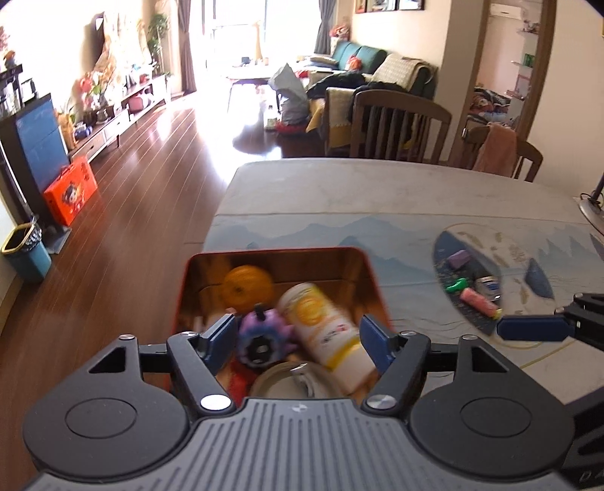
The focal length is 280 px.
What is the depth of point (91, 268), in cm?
126.7
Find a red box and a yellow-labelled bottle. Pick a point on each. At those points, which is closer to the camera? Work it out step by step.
Red box: at (66, 196), depth ≈ 142.3 cm
Yellow-labelled bottle: at (328, 334), depth ≈ 22.7 cm
Comparison: 22.7 < 142.3
Answer: yellow-labelled bottle
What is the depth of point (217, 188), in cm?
184.2
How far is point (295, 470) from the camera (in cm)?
3.8
